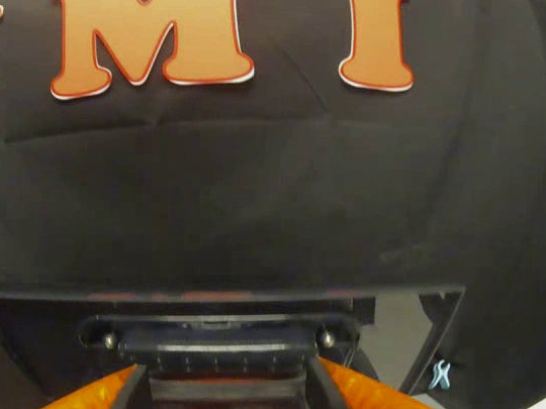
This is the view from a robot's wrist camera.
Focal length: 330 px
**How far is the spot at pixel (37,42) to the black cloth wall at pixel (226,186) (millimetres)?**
514 mm.

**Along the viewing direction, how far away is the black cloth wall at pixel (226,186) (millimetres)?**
610 mm.

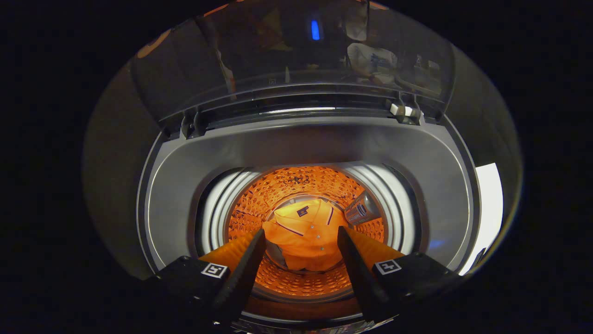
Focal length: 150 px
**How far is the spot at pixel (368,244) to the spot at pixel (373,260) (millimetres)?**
29 mm.

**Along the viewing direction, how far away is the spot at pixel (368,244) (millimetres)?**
103 mm.

